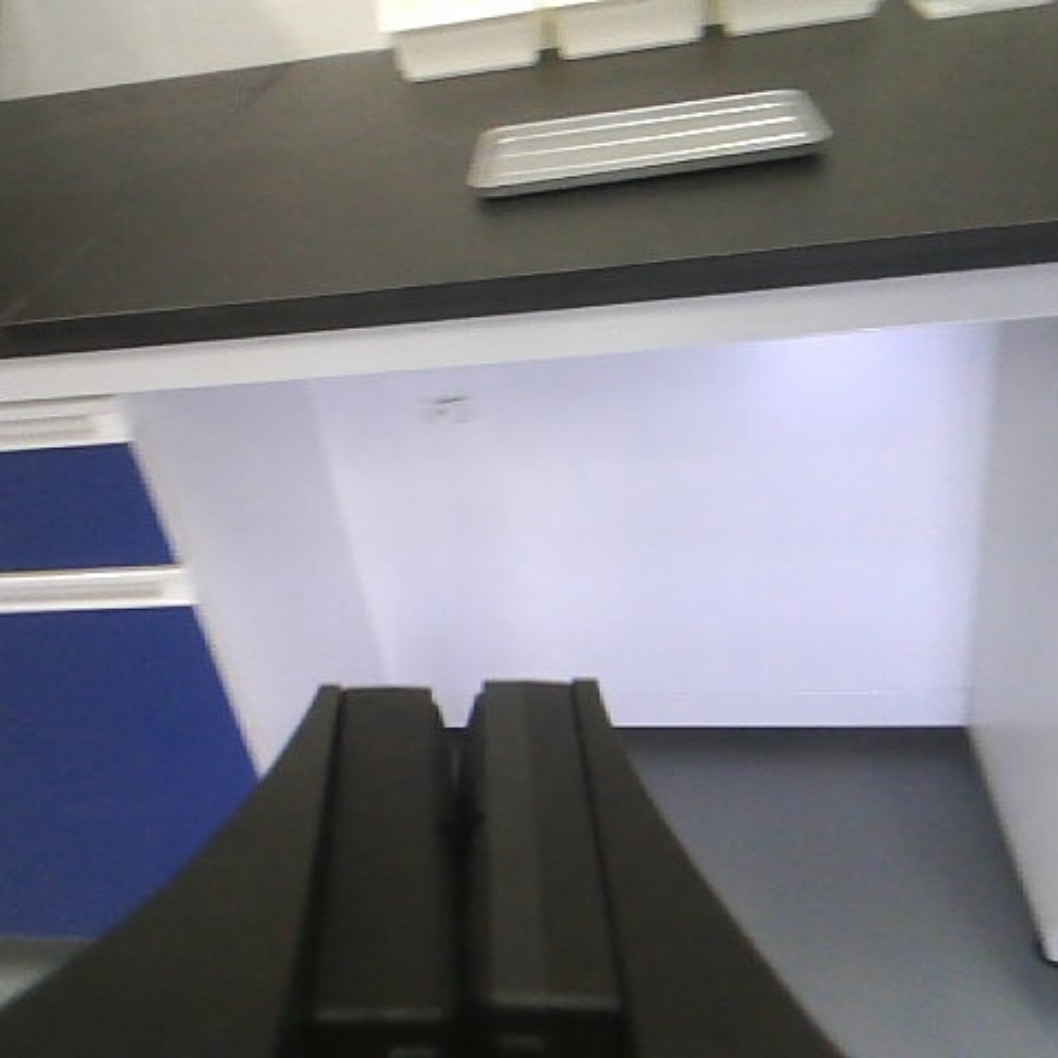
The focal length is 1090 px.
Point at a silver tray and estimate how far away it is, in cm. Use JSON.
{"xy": [761, 126], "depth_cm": 74.5}
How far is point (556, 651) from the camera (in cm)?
131.2
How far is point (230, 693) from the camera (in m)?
0.902
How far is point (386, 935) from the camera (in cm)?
8.1
